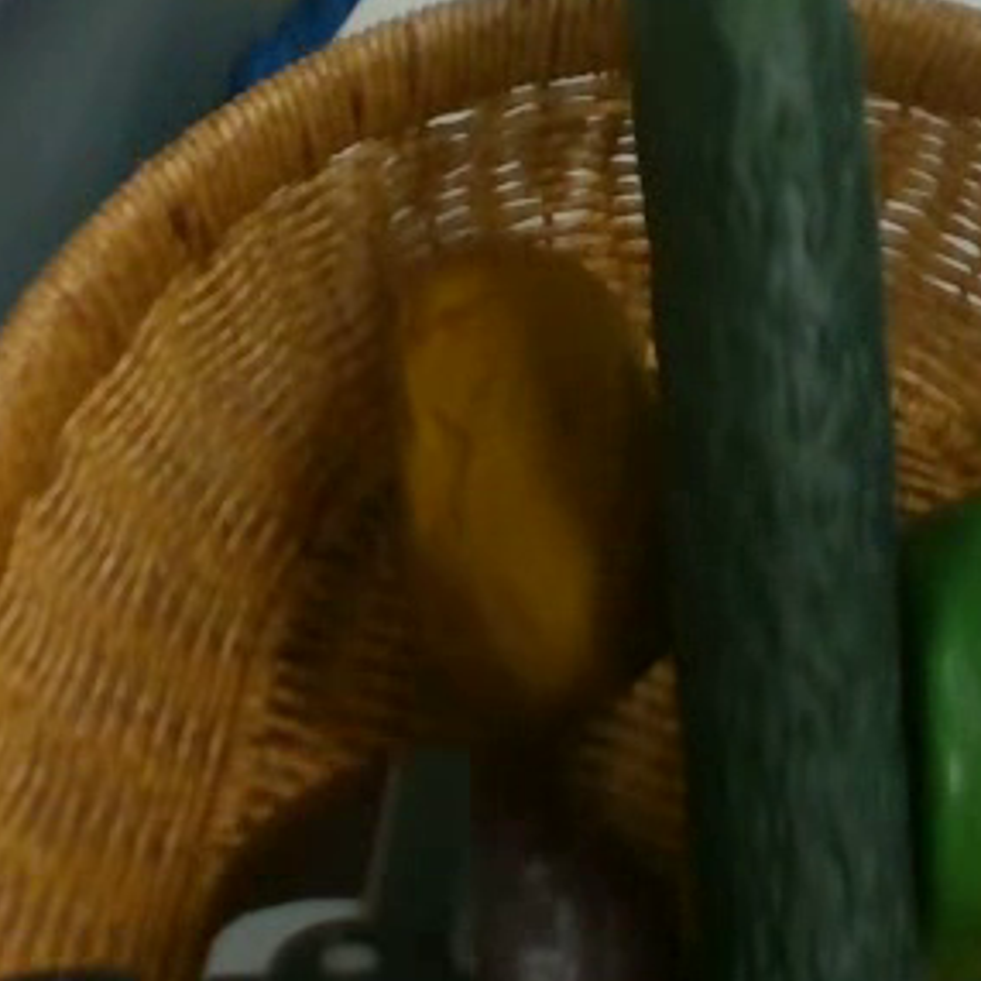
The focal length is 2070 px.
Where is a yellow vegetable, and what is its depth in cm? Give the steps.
Pixel: (516, 488)
Edges: (511, 236), (538, 733)
Span in the image = sqrt((538 - 511)^2 + (733 - 236)^2) = 498 px
Physical span ≈ 9.3 cm
Depth = focal length * physical span / span in the image = 2070 * 9.3 / 498 = 38.7 cm
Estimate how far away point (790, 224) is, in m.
0.321
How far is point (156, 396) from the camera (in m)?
0.381
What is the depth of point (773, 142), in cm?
32.2
